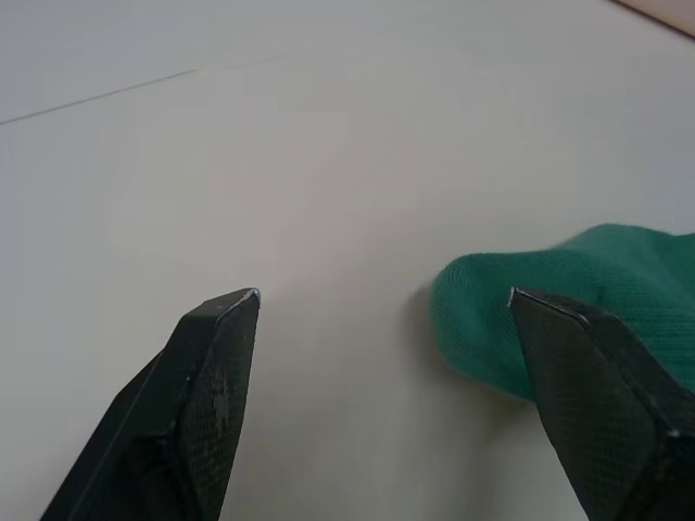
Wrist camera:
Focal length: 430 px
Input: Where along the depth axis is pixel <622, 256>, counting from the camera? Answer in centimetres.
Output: 12.8 centimeters.
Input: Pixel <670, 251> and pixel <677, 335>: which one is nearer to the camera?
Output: Pixel <677, 335>.
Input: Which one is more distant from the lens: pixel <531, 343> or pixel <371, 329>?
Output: Pixel <371, 329>.
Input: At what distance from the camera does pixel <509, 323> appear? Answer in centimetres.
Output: 11.0 centimeters.
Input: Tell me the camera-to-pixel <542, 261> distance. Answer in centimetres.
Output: 12.3 centimeters.
